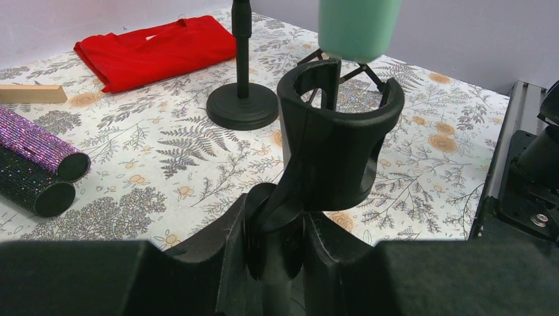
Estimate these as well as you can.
[INFO] L/R of the mint-green microphone located at column 356, row 21 w.r.t. gripper: right
[INFO] remaining gripper advance to the thin black stand post located at column 241, row 106 (inches): 9.4
[INFO] gripper advance to level with the purple glittery microphone located at column 24, row 137 (inches): 5.2
[INFO] lateral correction for the thin black stand post located at column 241, row 106 (inches; positive means right): -2.1
[INFO] the purple glittery microphone located at column 24, row 137 left-right relation to gripper: left
